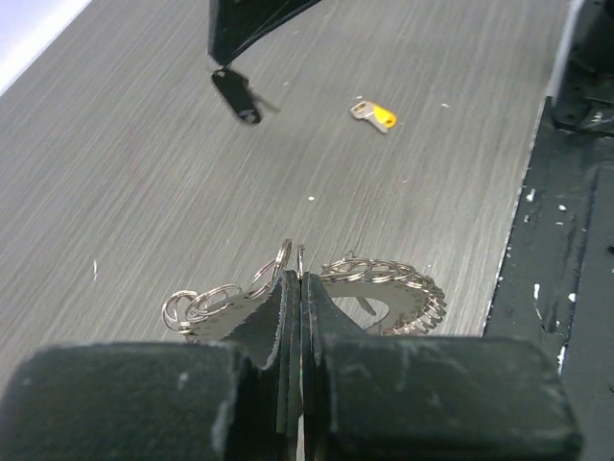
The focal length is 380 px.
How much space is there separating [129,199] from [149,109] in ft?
0.438

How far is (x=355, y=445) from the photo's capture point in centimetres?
3.0

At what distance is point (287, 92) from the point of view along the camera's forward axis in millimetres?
461

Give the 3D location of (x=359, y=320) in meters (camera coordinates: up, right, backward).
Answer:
(-0.077, 0.045, -0.329)

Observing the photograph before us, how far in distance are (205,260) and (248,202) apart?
0.076 meters

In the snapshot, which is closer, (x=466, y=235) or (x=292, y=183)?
(x=466, y=235)

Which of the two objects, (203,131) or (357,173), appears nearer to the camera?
(357,173)

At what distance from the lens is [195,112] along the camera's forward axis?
470mm

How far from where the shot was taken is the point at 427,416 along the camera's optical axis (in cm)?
3.0

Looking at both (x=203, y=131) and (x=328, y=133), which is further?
(x=203, y=131)

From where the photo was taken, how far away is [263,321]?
0.092 metres

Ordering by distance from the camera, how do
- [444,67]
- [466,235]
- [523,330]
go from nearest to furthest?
1. [523,330]
2. [466,235]
3. [444,67]

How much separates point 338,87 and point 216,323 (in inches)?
14.33

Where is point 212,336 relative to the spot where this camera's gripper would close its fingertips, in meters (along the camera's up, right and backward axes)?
(-0.029, -0.040, -0.023)

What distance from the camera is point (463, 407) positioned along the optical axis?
3.1 centimetres

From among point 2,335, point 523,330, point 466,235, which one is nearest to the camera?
point 523,330

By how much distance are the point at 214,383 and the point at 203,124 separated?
0.466 metres

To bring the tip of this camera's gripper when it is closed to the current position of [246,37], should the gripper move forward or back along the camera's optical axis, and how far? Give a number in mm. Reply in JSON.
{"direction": "forward", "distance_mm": 71}

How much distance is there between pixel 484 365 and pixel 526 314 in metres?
0.329

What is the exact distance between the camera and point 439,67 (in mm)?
443

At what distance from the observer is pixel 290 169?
410mm

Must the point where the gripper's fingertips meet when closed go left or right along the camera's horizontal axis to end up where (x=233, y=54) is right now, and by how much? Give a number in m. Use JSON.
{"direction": "left", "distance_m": 0.041}

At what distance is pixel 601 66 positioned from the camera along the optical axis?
0.384 metres

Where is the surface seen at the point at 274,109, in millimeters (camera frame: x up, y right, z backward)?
(148, -40, -452)

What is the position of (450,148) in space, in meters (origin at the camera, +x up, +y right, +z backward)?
(0.088, 0.149, -0.392)

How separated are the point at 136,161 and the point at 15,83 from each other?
0.282 metres

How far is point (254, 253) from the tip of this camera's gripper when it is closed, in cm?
22.9
